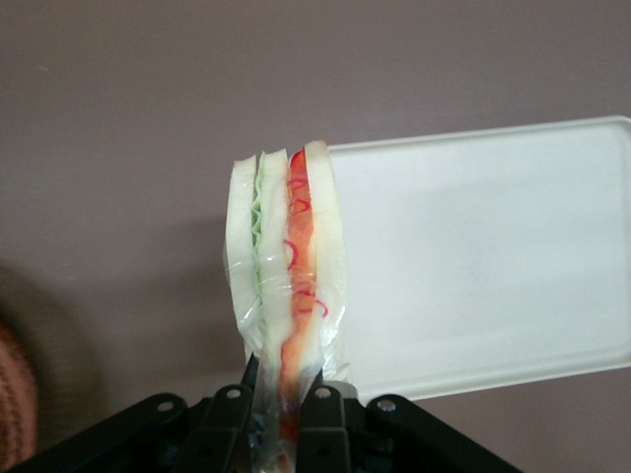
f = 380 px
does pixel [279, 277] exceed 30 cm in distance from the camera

Nope.

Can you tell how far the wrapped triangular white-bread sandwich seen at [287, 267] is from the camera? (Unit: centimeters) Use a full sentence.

Relative to the camera, the wrapped triangular white-bread sandwich seen at [287, 267] sits at a depth of 15.0 cm.

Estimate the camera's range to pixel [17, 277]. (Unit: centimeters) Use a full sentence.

Pixel [17, 277] has a depth from the camera of 36.5 cm.

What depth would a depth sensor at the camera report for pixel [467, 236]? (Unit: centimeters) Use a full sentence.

Measured from the camera, pixel [467, 236] is 39.7 cm away.

